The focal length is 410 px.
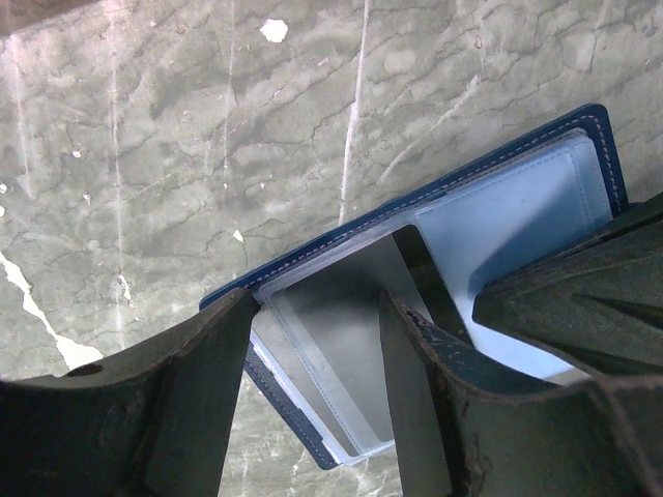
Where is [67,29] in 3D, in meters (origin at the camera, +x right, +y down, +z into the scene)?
(-0.078, -0.066, 0.118)

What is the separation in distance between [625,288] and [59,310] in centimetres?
19.2

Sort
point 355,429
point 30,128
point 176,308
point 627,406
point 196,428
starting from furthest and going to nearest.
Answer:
point 355,429
point 176,308
point 30,128
point 196,428
point 627,406

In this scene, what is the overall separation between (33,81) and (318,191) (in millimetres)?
94

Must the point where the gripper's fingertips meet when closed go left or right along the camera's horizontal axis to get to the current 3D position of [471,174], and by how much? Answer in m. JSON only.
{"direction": "right", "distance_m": 0.048}

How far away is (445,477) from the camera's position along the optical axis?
0.231ft

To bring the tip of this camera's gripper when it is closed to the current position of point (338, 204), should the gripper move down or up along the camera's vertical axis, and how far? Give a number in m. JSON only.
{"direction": "up", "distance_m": 0.036}

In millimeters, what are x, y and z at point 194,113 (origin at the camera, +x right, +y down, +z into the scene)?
(-44, -44, 130)

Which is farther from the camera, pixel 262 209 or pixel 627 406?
pixel 262 209

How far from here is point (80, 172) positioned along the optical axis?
5.31 inches

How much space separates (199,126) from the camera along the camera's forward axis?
0.433 feet

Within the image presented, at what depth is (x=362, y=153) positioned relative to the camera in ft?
0.46

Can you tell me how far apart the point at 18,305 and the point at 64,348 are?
0.078ft

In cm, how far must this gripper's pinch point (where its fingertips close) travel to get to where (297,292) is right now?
1.4

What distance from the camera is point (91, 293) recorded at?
0.15 meters

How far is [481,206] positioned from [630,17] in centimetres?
7.4

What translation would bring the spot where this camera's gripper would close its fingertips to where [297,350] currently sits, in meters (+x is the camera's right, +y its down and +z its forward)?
(-0.014, 0.021, 0.013)

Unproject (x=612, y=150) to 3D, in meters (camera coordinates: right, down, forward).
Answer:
(0.097, -0.035, 0.138)

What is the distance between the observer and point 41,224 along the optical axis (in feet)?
0.46

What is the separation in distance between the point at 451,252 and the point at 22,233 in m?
0.15

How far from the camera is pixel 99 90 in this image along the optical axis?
0.412 feet

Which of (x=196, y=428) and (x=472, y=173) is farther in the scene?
(x=472, y=173)

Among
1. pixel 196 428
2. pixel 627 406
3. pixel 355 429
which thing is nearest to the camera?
pixel 627 406

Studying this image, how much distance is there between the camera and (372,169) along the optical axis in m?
0.14

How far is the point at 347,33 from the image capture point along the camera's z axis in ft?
0.41

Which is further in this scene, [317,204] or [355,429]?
[355,429]

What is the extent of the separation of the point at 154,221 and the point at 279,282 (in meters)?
0.05
